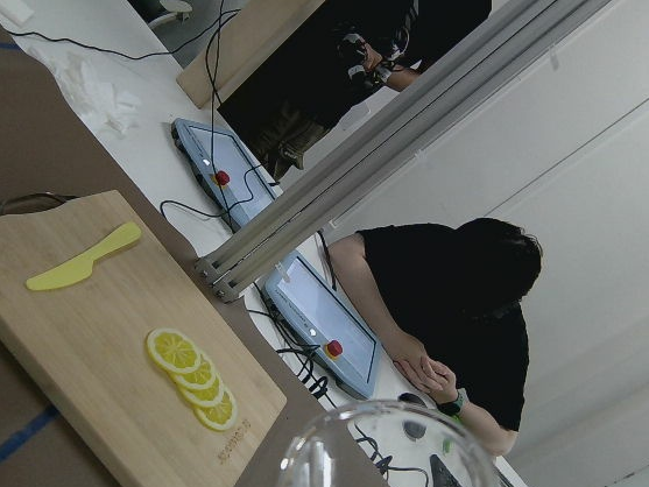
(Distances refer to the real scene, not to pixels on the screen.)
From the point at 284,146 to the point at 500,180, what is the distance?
3.917 feet

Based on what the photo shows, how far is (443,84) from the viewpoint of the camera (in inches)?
22.49

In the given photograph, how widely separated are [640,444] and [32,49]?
2355mm

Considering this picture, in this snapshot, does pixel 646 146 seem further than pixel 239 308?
Yes

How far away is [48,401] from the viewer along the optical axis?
43.9 cm

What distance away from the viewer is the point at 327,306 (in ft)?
3.675

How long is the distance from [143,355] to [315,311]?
563 millimetres

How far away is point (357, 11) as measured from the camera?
1.172 m

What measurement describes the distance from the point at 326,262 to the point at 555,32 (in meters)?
0.847

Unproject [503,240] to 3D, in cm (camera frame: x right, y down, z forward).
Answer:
(39.2, -0.6, 117.1)

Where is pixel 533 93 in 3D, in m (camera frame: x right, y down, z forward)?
(0.899, -0.646, 2.301)

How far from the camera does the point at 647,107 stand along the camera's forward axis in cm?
221.3

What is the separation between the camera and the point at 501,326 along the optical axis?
1334 millimetres

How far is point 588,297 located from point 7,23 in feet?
8.048

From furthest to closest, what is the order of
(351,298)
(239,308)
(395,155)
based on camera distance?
(351,298)
(239,308)
(395,155)

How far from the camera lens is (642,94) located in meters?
2.204

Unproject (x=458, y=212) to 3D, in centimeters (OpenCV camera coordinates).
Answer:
(63.0, -14.5, 252.1)

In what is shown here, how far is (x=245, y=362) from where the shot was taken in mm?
635

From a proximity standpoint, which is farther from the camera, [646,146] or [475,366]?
[646,146]

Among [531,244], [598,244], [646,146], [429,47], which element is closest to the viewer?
[531,244]

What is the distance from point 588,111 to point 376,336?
161.8cm

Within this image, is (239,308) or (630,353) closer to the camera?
(239,308)

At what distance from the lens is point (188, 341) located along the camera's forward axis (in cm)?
56.9
